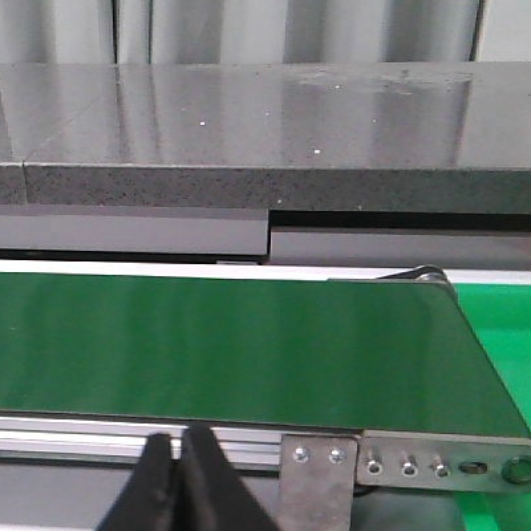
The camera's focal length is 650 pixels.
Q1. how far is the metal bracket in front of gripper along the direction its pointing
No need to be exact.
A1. Around 6 in to go.

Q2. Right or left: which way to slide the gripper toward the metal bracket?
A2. For the metal bracket, it's right.

